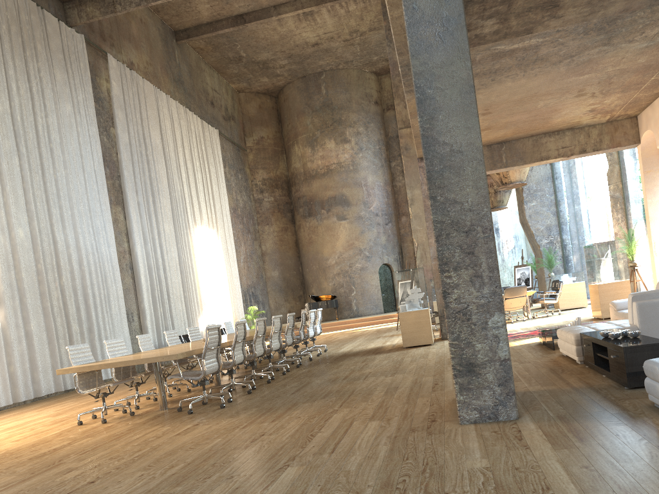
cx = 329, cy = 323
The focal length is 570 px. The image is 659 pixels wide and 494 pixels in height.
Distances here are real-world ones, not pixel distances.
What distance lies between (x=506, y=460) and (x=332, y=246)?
23.0 meters

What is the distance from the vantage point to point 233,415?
6.33 meters

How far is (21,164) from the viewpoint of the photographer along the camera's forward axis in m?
11.5

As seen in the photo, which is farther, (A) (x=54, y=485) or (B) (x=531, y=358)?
(B) (x=531, y=358)

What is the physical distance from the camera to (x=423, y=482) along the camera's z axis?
319 centimetres

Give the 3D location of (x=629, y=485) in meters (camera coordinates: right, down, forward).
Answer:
(1.45, 0.78, 2.73)

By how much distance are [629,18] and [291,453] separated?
626 cm

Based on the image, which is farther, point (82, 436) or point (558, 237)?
point (558, 237)

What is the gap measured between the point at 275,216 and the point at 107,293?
14.3 m

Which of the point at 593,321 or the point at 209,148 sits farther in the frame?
the point at 209,148

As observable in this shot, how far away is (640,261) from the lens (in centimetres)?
2209

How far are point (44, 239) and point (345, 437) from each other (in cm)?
990

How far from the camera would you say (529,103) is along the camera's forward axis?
9.17m

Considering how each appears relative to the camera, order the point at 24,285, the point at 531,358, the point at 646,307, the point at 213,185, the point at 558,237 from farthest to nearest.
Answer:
the point at 213,185, the point at 558,237, the point at 24,285, the point at 531,358, the point at 646,307

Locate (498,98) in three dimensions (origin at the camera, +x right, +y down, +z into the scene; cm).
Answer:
(260, -346, 872)

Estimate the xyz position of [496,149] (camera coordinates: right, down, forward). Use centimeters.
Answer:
(340, -354, 1152)

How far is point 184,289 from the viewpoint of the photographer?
17949 millimetres

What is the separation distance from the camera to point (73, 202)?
42.3ft

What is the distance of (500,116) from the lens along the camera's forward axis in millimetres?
9654

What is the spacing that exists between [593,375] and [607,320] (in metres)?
6.26

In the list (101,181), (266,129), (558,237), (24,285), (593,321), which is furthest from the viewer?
(266,129)

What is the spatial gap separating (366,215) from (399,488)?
2345cm

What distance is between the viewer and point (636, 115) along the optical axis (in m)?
10.9
